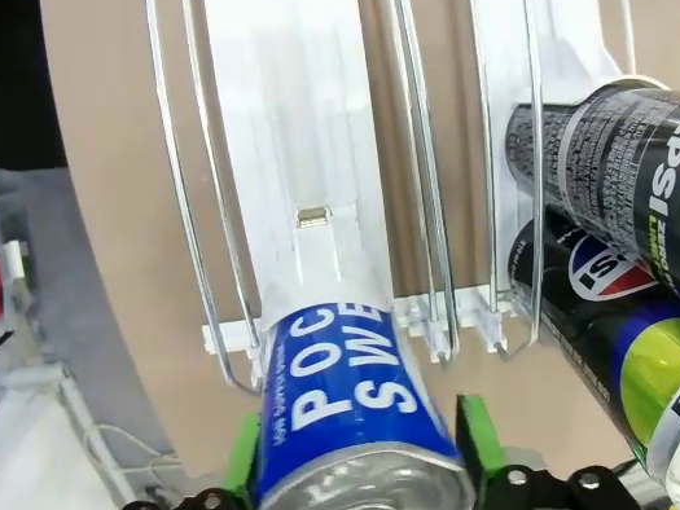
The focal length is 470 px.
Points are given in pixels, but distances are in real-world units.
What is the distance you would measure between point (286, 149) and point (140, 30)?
0.091 meters

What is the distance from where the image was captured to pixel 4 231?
1133 millimetres

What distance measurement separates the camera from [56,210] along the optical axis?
44.21 inches

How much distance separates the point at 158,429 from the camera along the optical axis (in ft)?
4.432

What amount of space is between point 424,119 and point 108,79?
0.488 ft

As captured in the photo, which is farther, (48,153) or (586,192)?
(48,153)

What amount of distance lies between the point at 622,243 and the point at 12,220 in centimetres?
144.1

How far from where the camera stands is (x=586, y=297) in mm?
145

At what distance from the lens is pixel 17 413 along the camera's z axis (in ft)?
3.940

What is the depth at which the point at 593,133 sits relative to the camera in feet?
0.407

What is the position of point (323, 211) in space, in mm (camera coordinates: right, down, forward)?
(-8, -20, 210)

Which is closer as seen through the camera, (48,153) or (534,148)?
(534,148)

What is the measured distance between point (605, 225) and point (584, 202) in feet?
0.040

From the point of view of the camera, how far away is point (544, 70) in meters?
0.191

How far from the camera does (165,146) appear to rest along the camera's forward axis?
206 millimetres

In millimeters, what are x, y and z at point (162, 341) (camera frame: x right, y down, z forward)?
(-97, 45, 240)

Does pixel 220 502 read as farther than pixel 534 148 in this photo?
No

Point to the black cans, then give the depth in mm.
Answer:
(636, 181), 101 mm
